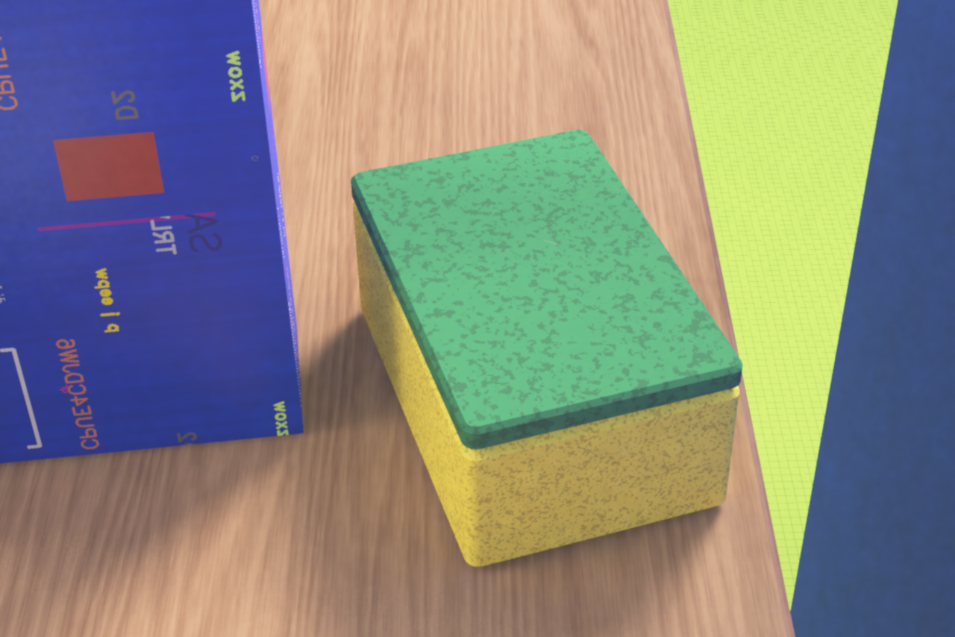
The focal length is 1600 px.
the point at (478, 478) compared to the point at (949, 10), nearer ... the point at (478, 478)
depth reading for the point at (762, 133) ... 210 cm
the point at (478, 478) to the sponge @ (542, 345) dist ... 3 cm
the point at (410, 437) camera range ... 35 cm
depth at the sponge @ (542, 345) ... 31 cm
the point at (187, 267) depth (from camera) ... 32 cm
